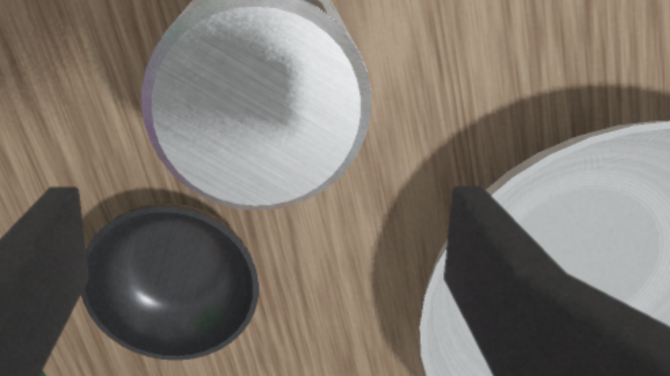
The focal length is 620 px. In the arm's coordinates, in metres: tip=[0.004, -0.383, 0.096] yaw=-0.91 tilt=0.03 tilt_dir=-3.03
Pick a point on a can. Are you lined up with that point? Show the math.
Can: at (257, 90)
Going straight down, the gripper lands at: (269, 101)
Gap right in the image ≈ -0.003 m
Gap up in the image ≈ 0.004 m
Image right, in the arm's axes = (cos(yaw), sin(yaw)) = (cos(-0.91), sin(-0.91)) = (0.614, -0.790)
Image up, in the arm's axes = (-sin(yaw), cos(yaw)) = (0.790, 0.614)
Move = gap right × image right + gap up × image up = -0.003 × (0.614, -0.790) + 0.004 × (0.790, 0.614) = (0.001, 0.005) m
Target = tip + move = (0.004, -0.383) + (0.001, 0.005) = (0.005, -0.378) m
Length of the move = √(0.001² + 0.005²) = 0.005 m
Lined up (within 0.02 m)? 0.005 < 0.02, so yes
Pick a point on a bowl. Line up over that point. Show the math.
Bowl: at (170, 281)
Going straight down, the gripper lands at: (269, 101)
Gap right in the image ≈ -0.056 m
Gap up in the image ≈ -0.139 m
Image right, in the arm's axes = (cos(yaw), sin(yaw)) = (cos(-0.91), sin(-0.91)) = (0.614, -0.790)
Image up, in the arm's axes = (-sin(yaw), cos(yaw)) = (0.790, 0.614)
Move = gap right × image right + gap up × image up = -0.056 × (0.614, -0.790) + (-0.139) × (0.790, 0.614) = (-0.144, -0.041) m
Target = tip + move = (0.004, -0.383) + (-0.144, -0.041) = (-0.140, -0.424) m
Length of the move = √((-0.144)² + (-0.041)²) = 0.150 m
Lined up already (within 0.02 m)? 0.150 ≥ 0.02, so no
